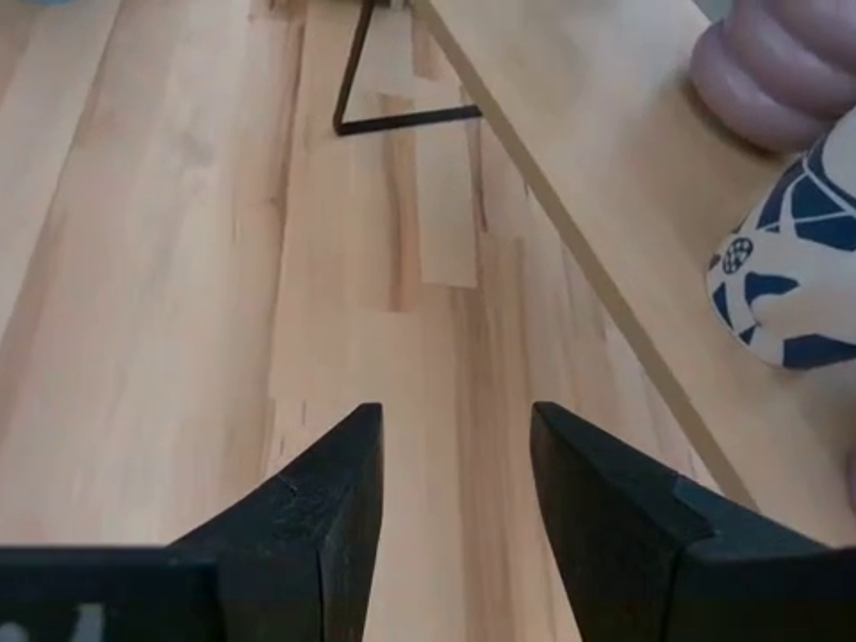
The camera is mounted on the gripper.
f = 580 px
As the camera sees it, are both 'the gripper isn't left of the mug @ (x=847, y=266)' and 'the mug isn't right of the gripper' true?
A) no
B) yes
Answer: A) no
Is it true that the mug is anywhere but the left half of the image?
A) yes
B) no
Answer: A) yes
